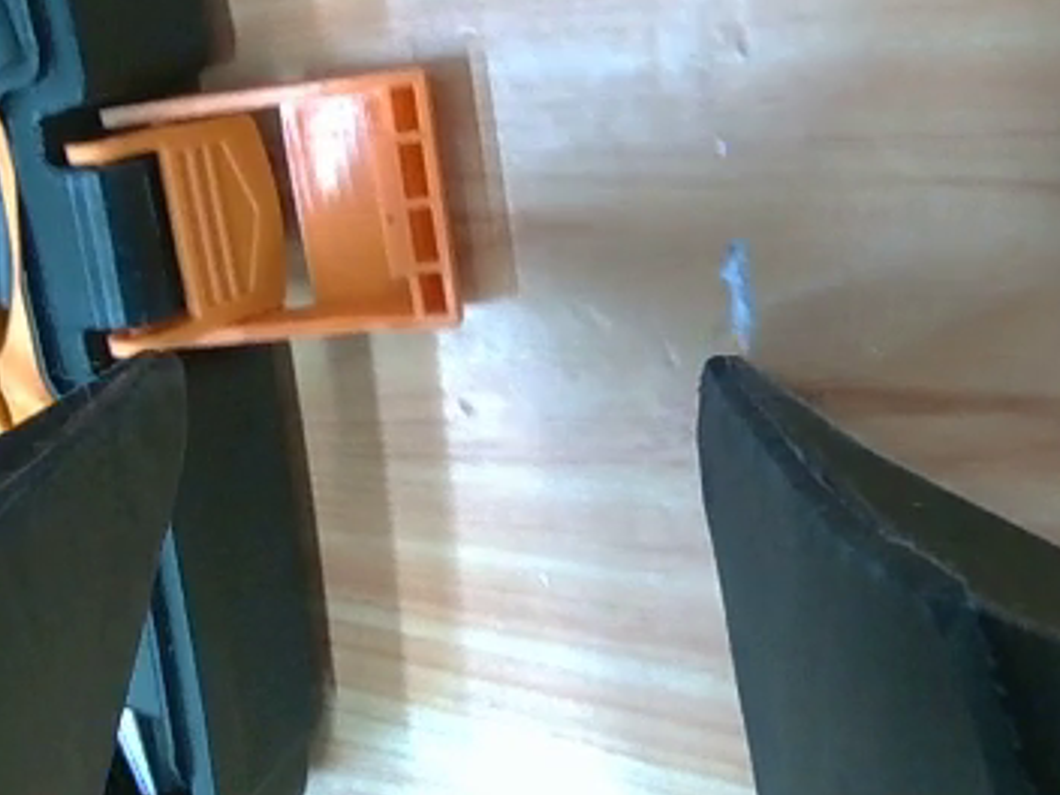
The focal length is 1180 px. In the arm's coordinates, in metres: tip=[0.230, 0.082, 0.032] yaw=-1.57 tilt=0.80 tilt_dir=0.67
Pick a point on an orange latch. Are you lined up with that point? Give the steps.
Orange latch: pixel (359, 134)
Going straight down, the gripper lands at: (523, 336)
Error right in the image: about -0.021 m
Error up in the image: about 0.028 m
Image right, in the arm's axes = (cos(yaw), sin(yaw)) = (cos(-1.57), sin(-1.57)) = (0.001, -1.000)
Image up, in the arm's axes = (-sin(yaw), cos(yaw)) = (1.000, 0.001)
Move = error right * image right + error up * image up = -0.021 * (0.001, -1.000) + 0.028 * (1.000, 0.001) = (0.028, 0.021) m
New position = tip + move = (0.230, 0.082) + (0.028, 0.021) = (0.258, 0.103) m
Distance to move = sqrt(0.028^2 + 0.021^2) = 0.035 m
Lined up (within 0.02 m)? 0.035 >= 0.02, so no
